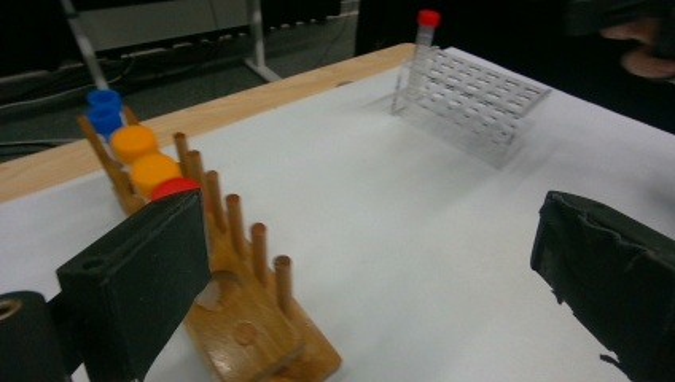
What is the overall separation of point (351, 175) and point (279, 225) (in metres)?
0.099

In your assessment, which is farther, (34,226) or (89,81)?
(89,81)

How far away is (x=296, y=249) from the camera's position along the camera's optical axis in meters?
0.288

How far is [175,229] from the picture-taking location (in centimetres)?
7.6

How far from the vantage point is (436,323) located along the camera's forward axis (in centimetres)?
24.9

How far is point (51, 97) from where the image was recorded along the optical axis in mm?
1554

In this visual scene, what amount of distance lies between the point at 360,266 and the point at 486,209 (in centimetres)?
14.8

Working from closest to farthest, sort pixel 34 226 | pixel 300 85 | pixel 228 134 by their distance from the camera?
pixel 34 226, pixel 228 134, pixel 300 85

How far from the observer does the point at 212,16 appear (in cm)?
161.1

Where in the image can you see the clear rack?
(468, 99)

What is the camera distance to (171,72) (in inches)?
71.40

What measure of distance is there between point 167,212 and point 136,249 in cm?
1.3

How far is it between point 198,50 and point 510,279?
7.198ft

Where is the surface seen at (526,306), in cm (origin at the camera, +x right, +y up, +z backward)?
(14.5, -8.8, -26.5)

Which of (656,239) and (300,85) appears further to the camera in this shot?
(300,85)

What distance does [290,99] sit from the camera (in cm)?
50.9

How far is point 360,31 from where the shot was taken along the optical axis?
154.1 cm

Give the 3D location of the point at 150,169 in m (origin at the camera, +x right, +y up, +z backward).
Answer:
(-0.086, 0.010, -0.159)
